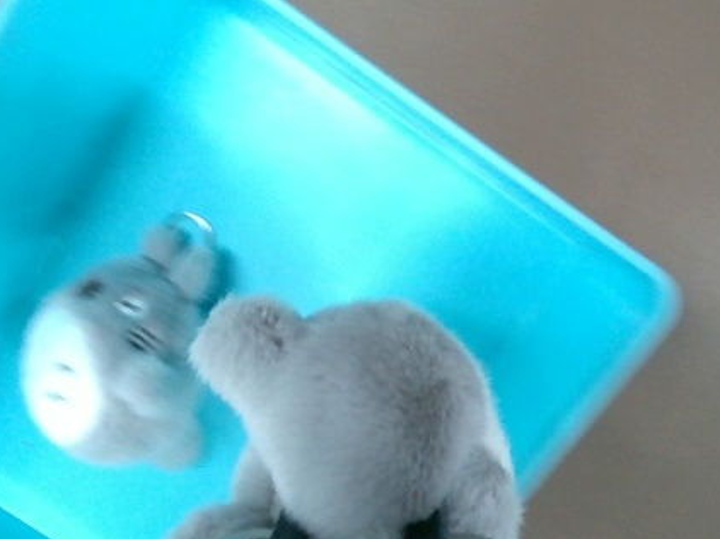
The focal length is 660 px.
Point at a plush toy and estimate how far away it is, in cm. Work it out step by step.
Location: (113, 391)
Endpoints: (106, 462), (126, 259)
Span in the image = sqrt((126 - 106)^2 + (462 - 259)^2) = 204 px
Real span: about 9.0 cm
Distance from the camera = focal length * real span / span in the image = 660 * 9.0 / 204 = 29.1 cm
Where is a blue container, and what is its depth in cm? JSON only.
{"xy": [135, 86], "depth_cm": 31.2}
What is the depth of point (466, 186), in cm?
31.7
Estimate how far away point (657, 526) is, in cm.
35.0
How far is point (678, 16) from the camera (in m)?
0.298
